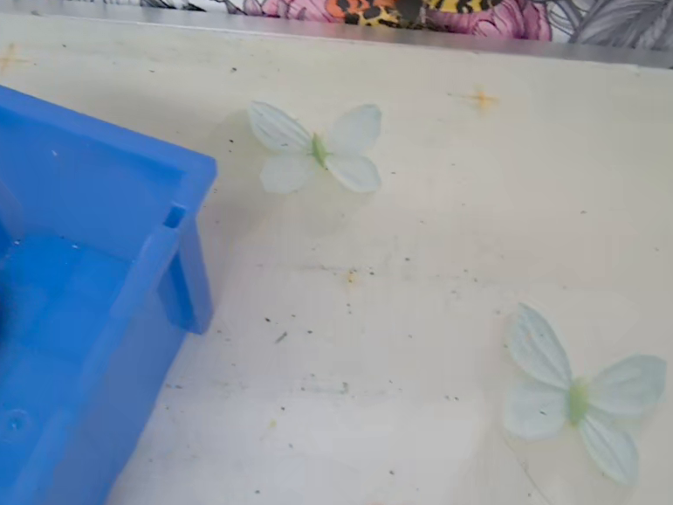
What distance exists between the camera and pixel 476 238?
0.409 metres

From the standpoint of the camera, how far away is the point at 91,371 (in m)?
0.226

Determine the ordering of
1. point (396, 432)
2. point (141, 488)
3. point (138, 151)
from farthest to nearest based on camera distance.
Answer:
point (396, 432), point (141, 488), point (138, 151)

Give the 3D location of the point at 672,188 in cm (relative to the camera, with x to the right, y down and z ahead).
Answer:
(25.8, -4.6, 44.5)

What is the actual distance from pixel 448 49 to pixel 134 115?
261 mm

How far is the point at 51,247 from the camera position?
14.72 inches

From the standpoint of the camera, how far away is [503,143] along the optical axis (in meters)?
0.453

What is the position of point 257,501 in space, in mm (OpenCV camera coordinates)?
(-42, 125, 315)

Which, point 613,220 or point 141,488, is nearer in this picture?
point 141,488

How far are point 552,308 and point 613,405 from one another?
0.066 m

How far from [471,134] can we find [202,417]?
277mm

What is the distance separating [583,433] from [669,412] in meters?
0.060

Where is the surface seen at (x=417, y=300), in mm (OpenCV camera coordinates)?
(53, 30, 381)

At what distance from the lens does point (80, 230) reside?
366 mm

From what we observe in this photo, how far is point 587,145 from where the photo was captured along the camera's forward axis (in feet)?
1.505

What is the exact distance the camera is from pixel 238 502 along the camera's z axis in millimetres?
314

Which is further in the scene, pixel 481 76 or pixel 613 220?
pixel 481 76

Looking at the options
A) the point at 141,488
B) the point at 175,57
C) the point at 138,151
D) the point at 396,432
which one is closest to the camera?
the point at 138,151

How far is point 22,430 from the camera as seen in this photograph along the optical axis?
12.62 inches

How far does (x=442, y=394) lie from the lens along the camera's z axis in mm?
351

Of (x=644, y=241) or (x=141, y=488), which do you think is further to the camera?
(x=644, y=241)

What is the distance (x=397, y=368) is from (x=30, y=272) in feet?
0.763

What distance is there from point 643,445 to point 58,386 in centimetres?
34.1
